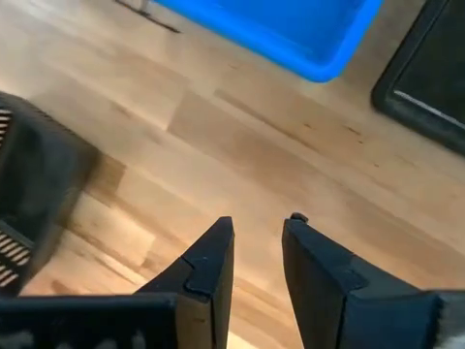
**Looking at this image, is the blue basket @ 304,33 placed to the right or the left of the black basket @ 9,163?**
Right

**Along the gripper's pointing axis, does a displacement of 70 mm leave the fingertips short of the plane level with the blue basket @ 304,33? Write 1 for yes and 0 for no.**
1

